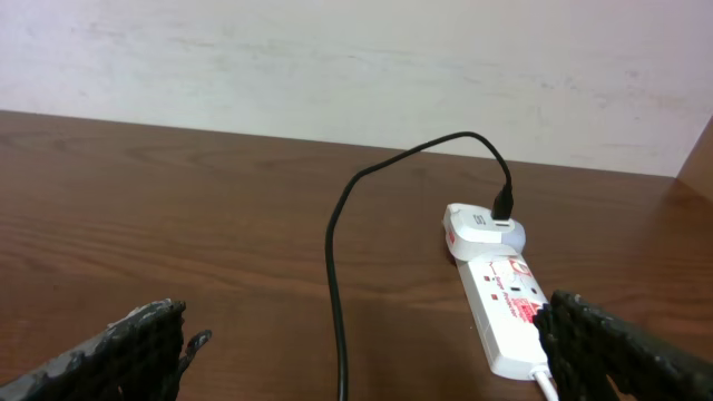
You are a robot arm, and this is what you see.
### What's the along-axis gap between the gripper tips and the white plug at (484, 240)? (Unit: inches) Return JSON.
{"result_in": 8.7}

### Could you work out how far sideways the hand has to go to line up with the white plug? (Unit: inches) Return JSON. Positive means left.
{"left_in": -4.8}

